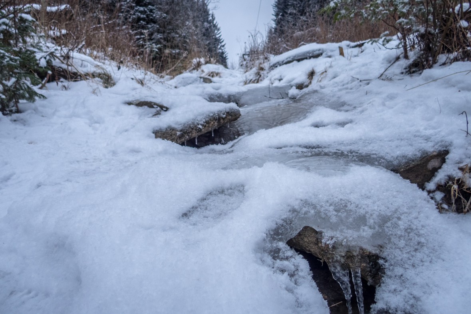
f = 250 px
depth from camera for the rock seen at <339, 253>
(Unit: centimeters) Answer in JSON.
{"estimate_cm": 65.8}
